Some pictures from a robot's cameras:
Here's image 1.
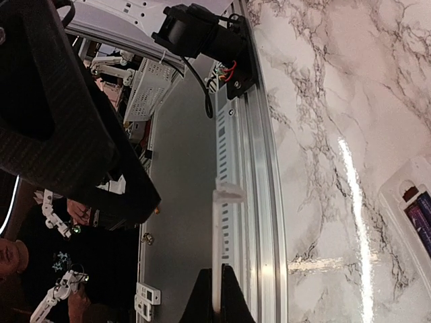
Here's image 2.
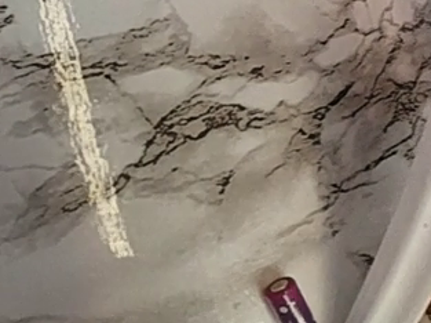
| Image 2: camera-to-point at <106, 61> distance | 129 mm |
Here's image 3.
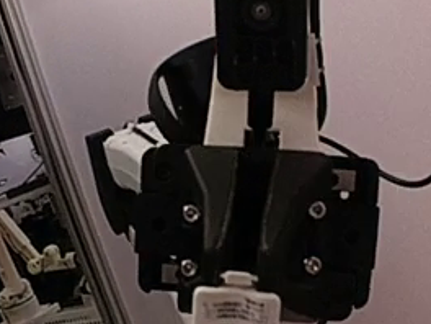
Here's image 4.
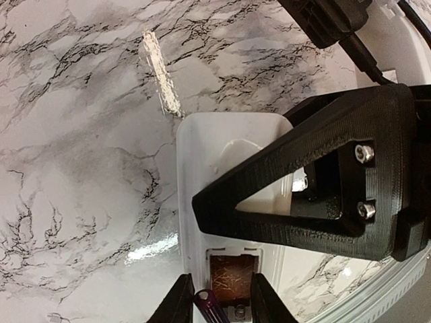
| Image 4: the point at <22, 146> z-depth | 117 mm |
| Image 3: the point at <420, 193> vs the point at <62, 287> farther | the point at <62, 287> |
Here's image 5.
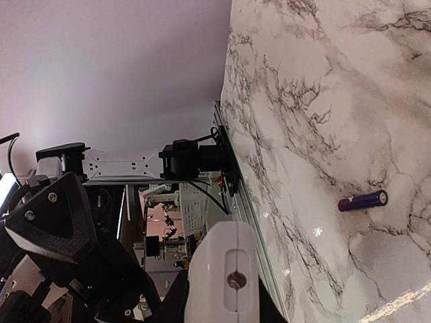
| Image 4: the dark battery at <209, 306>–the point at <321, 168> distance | 83 mm |
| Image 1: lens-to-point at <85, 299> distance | 710 mm |
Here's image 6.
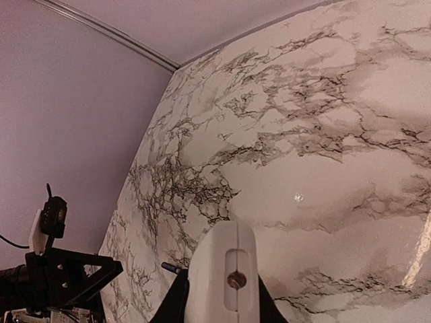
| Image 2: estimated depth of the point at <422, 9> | 174 mm |
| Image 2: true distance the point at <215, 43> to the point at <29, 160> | 66 mm |
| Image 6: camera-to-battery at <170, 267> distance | 292 mm |
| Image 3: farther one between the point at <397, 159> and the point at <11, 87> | the point at <11, 87> |
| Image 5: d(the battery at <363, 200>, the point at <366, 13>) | 130 mm |
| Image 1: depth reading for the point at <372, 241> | 148 mm |
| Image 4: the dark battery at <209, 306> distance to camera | 80 mm |
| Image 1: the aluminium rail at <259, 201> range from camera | 276 mm |
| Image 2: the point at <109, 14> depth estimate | 129 mm |
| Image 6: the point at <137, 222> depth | 471 mm |
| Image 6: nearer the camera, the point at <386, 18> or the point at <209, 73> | the point at <386, 18> |
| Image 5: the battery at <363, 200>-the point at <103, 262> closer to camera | the battery at <363, 200> |
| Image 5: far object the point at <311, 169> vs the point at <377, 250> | the point at <311, 169> |
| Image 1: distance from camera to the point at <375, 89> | 170 mm |
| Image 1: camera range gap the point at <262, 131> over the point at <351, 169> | 120 mm |
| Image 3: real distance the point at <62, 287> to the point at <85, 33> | 775 mm |
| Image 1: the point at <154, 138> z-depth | 765 mm |
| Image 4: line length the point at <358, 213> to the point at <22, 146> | 198 mm |
